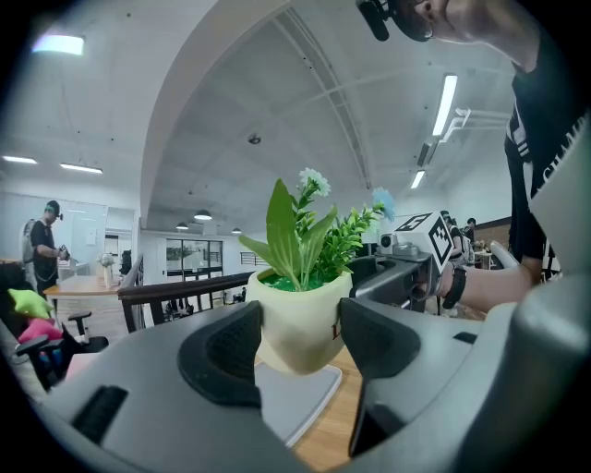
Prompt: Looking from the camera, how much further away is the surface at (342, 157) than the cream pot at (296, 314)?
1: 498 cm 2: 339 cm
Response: 2

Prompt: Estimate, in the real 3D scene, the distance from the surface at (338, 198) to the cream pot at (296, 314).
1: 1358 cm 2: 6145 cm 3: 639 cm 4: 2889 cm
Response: 3

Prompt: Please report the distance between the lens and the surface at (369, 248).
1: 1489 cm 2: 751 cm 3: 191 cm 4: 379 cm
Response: 4

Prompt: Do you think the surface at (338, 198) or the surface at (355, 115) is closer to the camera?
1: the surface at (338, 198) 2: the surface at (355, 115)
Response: 2

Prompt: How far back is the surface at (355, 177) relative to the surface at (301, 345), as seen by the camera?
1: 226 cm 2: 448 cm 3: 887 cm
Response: 2

